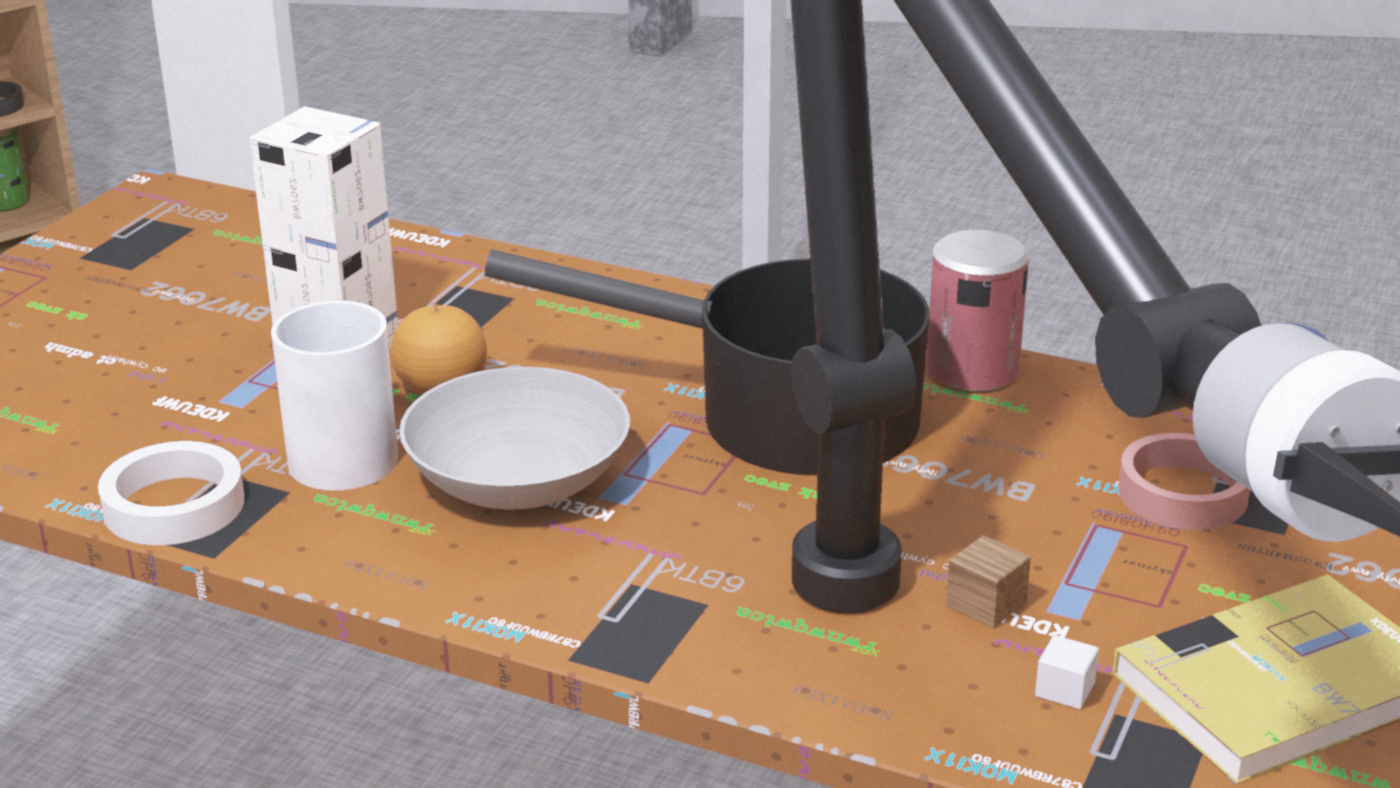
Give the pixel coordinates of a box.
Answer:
(324,213)

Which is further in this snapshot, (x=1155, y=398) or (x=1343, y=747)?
(x=1343, y=747)

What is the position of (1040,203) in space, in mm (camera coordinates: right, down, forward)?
(174, -97, 1041)

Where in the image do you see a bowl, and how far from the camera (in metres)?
(515, 435), 1.536 metres

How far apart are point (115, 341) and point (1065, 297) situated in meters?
2.00

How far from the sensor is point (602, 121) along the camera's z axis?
401.0cm

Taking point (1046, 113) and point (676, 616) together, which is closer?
point (1046, 113)

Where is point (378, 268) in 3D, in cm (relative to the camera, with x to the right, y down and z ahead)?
(-25.6, -10.0, 162.4)

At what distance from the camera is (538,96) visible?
4.12m

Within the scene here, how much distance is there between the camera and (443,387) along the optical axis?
152.1 cm

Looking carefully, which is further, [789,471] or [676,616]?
[789,471]

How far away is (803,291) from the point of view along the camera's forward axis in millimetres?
1607

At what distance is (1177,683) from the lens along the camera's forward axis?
1.26 m

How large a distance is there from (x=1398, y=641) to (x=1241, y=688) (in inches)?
4.71

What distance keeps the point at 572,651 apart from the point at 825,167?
35.3 cm

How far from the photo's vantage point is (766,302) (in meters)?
1.60

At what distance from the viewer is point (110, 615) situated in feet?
8.56

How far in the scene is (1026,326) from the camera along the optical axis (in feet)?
10.73

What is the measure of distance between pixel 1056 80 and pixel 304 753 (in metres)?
2.42
